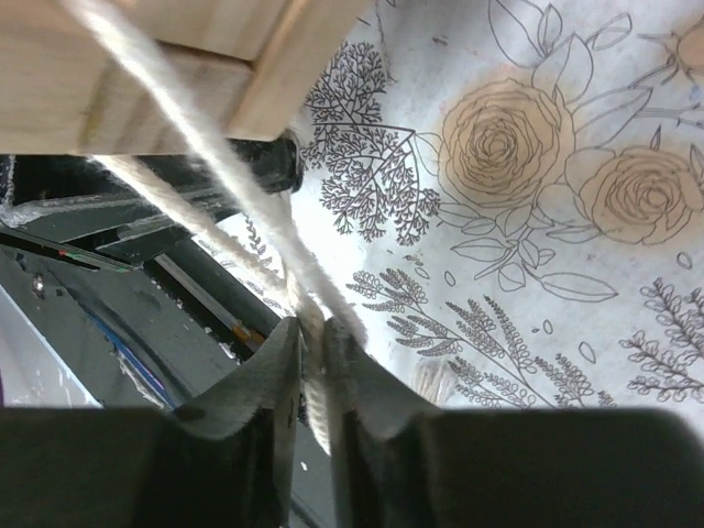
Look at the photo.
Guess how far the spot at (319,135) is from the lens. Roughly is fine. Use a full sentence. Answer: Seen from the camera, the spot at (319,135) lies at a depth of 7 in.
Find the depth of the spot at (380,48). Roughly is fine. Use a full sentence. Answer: In camera coordinates, the spot at (380,48) has a depth of 7 in.
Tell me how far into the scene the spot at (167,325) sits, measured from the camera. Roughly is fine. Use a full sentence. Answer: The range from the camera to the spot at (167,325) is 10 in.
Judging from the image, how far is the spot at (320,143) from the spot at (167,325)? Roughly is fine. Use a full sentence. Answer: A string stretched from the spot at (320,143) to the spot at (167,325) would measure 6 in.
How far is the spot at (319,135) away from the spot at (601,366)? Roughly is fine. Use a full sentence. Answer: The vector from the spot at (319,135) to the spot at (601,366) has a length of 5 in.
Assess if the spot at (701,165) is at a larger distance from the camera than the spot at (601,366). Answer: no
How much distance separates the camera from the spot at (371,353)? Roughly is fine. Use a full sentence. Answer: In camera coordinates, the spot at (371,353) has a depth of 8 in.
